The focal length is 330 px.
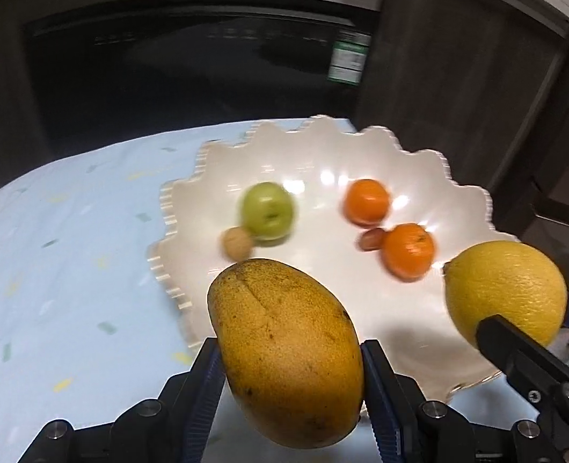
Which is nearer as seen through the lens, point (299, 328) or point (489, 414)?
point (299, 328)

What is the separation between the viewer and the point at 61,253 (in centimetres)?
25.5

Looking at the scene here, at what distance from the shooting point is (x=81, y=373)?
0.623 feet

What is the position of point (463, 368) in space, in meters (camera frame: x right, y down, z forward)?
(0.117, 0.087, 0.178)

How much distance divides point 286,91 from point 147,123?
249mm

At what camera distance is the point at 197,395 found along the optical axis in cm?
8.0

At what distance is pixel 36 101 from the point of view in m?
0.47

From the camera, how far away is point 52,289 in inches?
9.06

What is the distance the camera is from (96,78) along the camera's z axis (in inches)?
17.88

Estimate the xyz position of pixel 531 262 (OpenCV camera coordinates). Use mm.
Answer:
(104, 10, 110)

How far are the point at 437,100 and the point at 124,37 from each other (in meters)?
0.50

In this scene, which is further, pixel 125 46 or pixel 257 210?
pixel 125 46

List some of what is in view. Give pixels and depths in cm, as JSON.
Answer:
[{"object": "white scalloped bowl", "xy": [462, 197], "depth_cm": 28.4}, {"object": "green apple", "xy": [269, 212], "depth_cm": 26.0}, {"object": "yellow-brown mango", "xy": [287, 352], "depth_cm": 9.3}, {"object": "light blue patterned cloth", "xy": [43, 284], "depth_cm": 23.1}, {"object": "orange", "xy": [409, 251], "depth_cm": 25.2}]

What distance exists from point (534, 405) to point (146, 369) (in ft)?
0.74

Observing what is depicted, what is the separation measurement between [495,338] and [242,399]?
9.5 cm

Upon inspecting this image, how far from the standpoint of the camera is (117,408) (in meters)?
0.18

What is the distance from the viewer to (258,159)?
0.992ft
